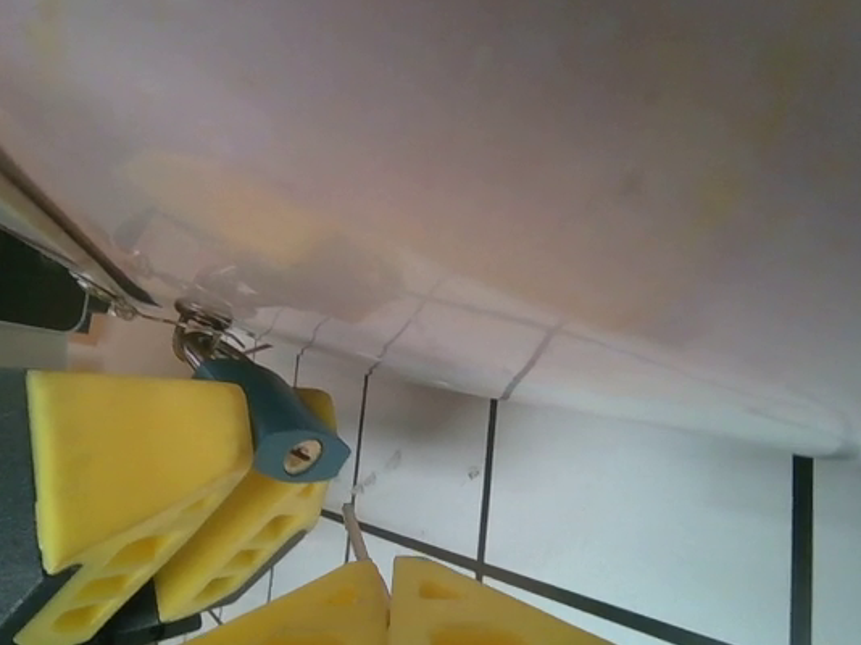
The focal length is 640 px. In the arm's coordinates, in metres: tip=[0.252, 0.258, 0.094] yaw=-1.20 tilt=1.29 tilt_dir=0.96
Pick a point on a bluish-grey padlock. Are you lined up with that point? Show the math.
Bluish-grey padlock: at (286, 428)
Going straight down, the gripper lands at: (753, 611)
Gap right in the image ≈ -0.022 m
Gap up in the image ≈ 0.032 m
Image right, in the arm's axes = (cos(yaw), sin(yaw)) = (cos(-1.20), sin(-1.20)) = (0.362, -0.932)
Image up, in the arm's axes = (-sin(yaw), cos(yaw)) = (0.932, 0.362)
Move = gap right · image right + gap up · image up = -0.022 · (0.362, -0.932) + 0.032 · (0.932, 0.362) = (0.022, 0.032) m
Target = tip + move = (0.252, 0.258) + (0.022, 0.032) = (0.274, 0.290) m
Length of the move = √(0.022² + 0.032²) = 0.039 m
Lined up (within 0.02 m)? 0.039 ≥ 0.02, so no
